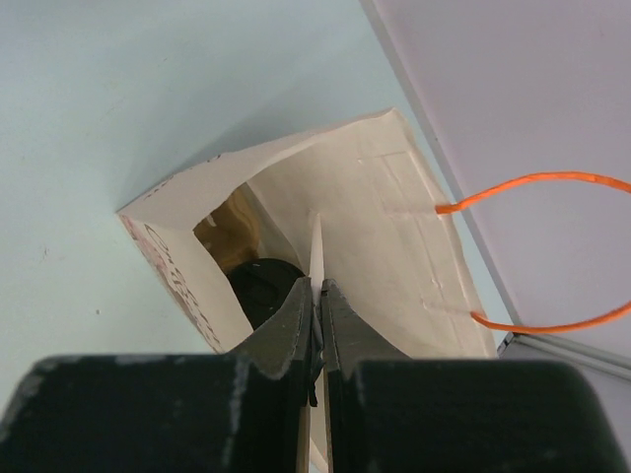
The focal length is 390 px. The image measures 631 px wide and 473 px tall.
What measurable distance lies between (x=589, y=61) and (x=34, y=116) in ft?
1.687

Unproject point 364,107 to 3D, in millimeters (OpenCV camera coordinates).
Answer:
(57, -168, 494)

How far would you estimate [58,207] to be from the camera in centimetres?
33.2

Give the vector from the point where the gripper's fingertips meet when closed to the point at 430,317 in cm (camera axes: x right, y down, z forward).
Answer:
(8.0, 4.0, 12.7)

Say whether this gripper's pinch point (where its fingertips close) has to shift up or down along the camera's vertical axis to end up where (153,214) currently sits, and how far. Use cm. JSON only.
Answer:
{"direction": "up", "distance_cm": 3.1}

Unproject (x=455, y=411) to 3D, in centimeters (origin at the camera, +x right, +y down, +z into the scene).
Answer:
(1.1, 1.4, 3.1)

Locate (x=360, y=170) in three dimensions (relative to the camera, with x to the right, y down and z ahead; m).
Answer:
(0.024, -0.041, 0.232)

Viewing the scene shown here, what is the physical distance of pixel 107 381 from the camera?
33 mm

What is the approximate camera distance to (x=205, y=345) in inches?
16.30

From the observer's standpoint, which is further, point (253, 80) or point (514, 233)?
point (514, 233)

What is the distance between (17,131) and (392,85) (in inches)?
16.44

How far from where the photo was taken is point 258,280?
1.114 feet

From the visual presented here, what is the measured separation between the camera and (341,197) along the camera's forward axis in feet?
0.882

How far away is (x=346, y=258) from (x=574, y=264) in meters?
0.433

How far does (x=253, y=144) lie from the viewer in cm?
42.0

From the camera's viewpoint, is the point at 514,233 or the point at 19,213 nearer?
the point at 19,213

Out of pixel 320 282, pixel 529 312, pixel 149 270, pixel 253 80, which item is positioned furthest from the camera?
pixel 529 312

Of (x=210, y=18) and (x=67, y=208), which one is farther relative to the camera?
(x=210, y=18)

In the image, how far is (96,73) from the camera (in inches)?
13.23

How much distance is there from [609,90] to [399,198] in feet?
1.044

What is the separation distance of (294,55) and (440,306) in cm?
32.6

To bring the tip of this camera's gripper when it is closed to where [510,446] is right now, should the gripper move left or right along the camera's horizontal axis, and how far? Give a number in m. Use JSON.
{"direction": "right", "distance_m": 0.016}

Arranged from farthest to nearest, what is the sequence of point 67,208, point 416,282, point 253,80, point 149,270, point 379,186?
point 253,80
point 149,270
point 67,208
point 416,282
point 379,186

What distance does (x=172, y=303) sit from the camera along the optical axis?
0.391 metres

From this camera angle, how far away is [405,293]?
0.923ft

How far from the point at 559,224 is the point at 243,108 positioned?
0.452 meters

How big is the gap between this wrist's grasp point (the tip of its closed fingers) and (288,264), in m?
0.206
